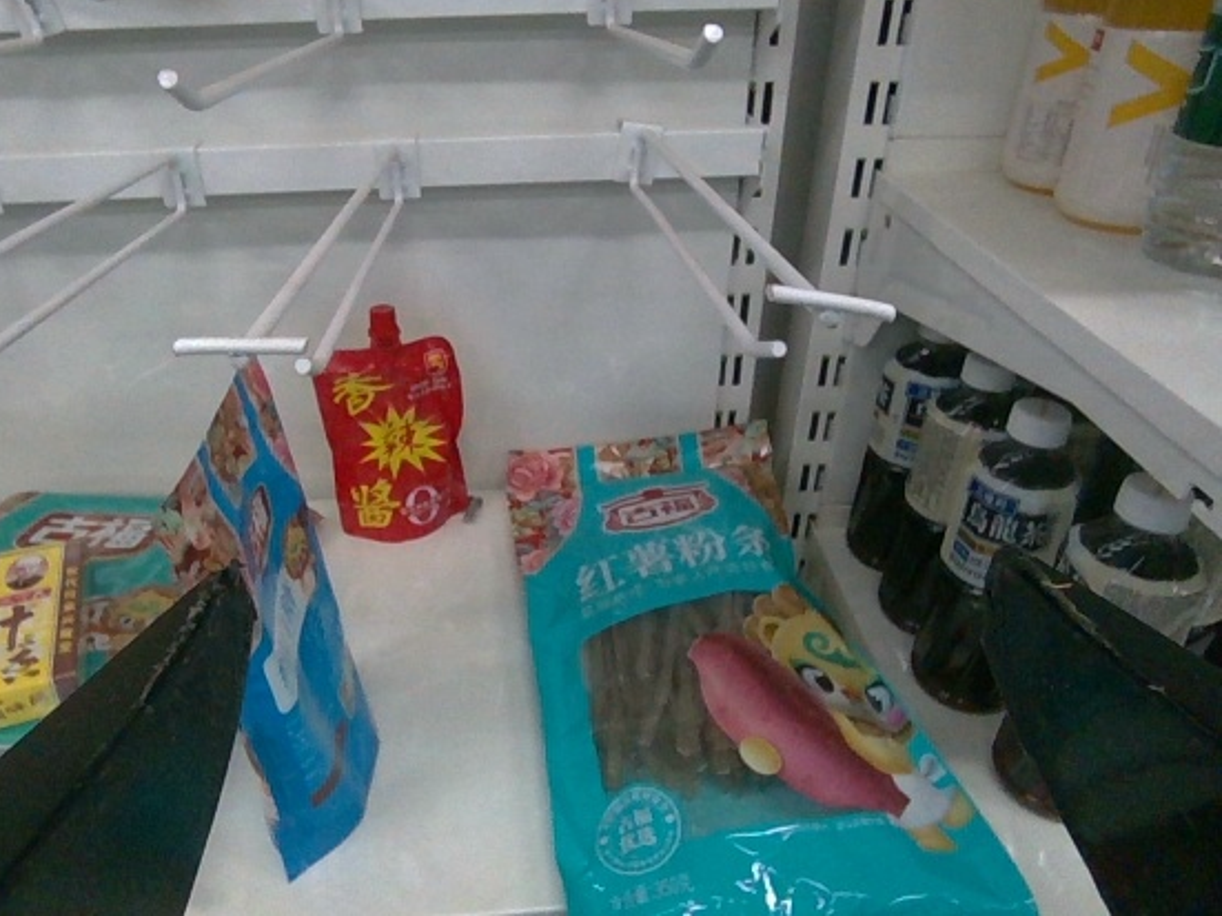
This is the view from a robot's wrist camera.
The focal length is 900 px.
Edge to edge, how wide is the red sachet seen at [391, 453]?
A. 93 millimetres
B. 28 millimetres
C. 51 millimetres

A.

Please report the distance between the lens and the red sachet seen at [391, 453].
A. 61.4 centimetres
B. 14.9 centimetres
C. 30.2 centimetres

A.

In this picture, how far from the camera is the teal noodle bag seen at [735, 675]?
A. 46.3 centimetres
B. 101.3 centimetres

A.

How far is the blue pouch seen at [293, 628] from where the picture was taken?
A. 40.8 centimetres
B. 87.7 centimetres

A.

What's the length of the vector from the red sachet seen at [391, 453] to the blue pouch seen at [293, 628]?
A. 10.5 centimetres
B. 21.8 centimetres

B.

